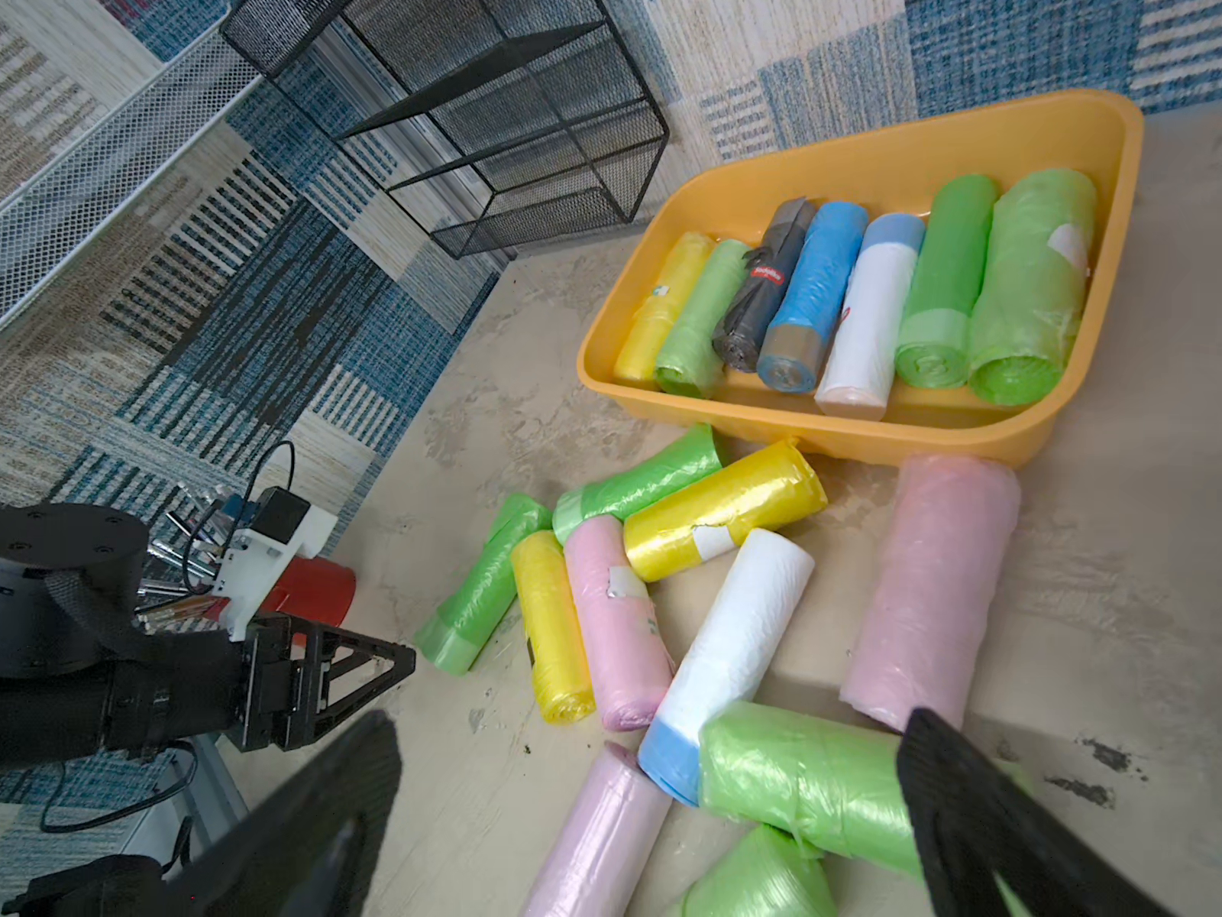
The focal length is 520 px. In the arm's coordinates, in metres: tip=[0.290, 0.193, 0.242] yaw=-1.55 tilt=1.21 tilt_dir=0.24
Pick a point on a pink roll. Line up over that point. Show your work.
Pink roll: pixel (930, 587)
Going straight down, the gripper lands at: (864, 839)
Offset right in the image ≈ 0.056 m
Offset up in the image ≈ 0.093 m
Image right, in the arm's axes = (cos(yaw), sin(yaw)) = (cos(-1.55), sin(-1.55)) = (0.021, -1.000)
Image up, in the arm's axes = (-sin(yaw), cos(yaw)) = (1.000, 0.021)
Move = offset right × image right + offset up × image up = 0.056 × (0.021, -1.000) + 0.093 × (1.000, 0.021) = (0.094, -0.054) m
Target = tip + move = (0.290, 0.193) + (0.094, -0.054) = (0.384, 0.139) m
Distance to move = √(0.094² + (-0.054)²) = 0.108 m
Lined up before the move (within 0.02 m)? 0.108 ≥ 0.02, so no
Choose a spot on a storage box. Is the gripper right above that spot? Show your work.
Storage box: pixel (913, 134)
Going straight down, the gripper lands at: (864, 839)
Offset right in the image ≈ 0.143 m
Offset up in the image ≈ 0.391 m
Image right, in the arm's axes = (cos(yaw), sin(yaw)) = (cos(-1.55), sin(-1.55)) = (0.021, -1.000)
Image up, in the arm's axes = (-sin(yaw), cos(yaw)) = (1.000, 0.021)
Move = offset right × image right + offset up × image up = 0.143 × (0.021, -1.000) + 0.391 × (1.000, 0.021) = (0.394, -0.135) m
Target = tip + move = (0.290, 0.193) + (0.394, -0.135) = (0.684, 0.058) m
Distance to move = √(0.394² + (-0.135)²) = 0.416 m
Lined up (within 0.02 m)? 0.416 ≥ 0.02, so no
